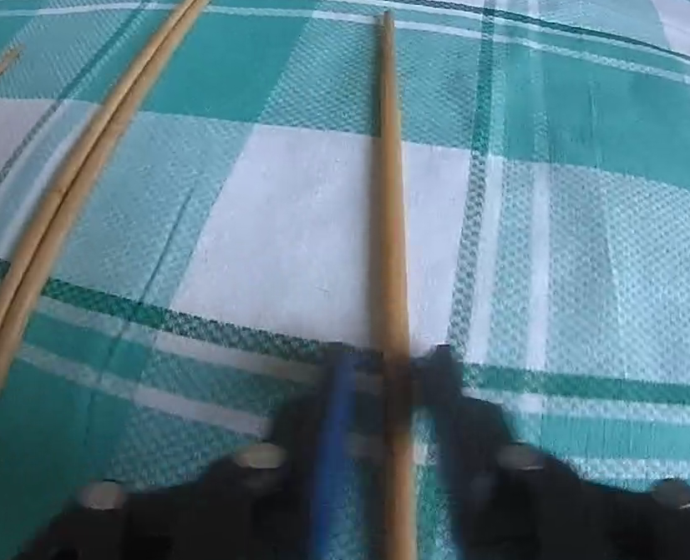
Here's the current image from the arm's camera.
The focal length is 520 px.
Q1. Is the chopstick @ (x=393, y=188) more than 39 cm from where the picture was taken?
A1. No

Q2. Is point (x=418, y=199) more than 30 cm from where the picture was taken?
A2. No

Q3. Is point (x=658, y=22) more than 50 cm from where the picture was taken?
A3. No

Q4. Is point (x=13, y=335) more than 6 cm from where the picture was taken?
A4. Yes

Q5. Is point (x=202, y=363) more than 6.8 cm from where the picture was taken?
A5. Yes

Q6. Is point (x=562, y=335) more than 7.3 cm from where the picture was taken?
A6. Yes

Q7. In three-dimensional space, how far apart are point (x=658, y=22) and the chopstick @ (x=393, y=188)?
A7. 19.6 cm

